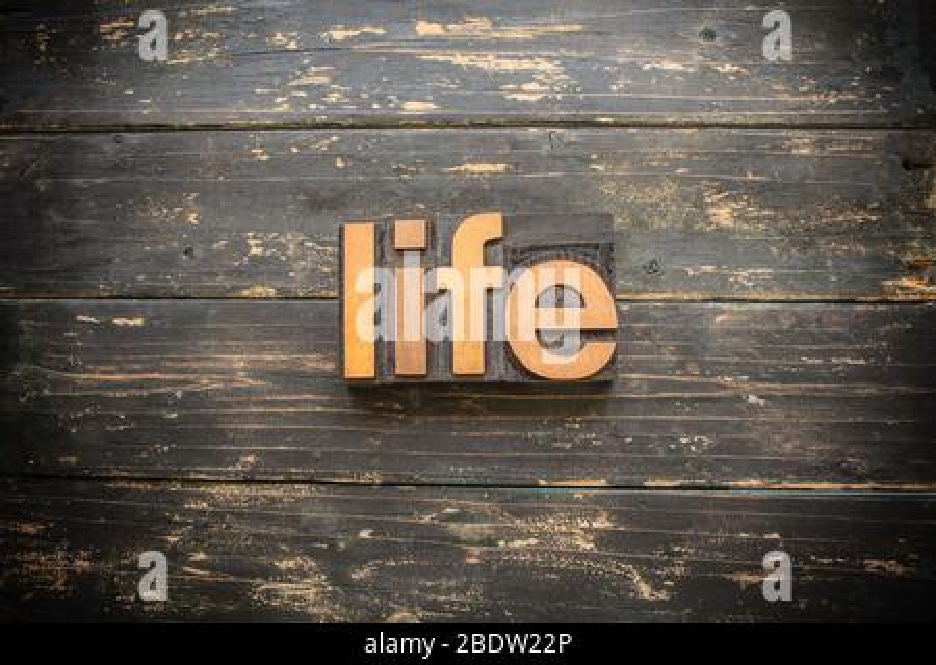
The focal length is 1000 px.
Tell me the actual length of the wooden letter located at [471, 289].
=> About 48 mm.
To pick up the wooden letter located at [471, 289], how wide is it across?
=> About 18 mm.
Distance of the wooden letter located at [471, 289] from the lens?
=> About 301 mm.
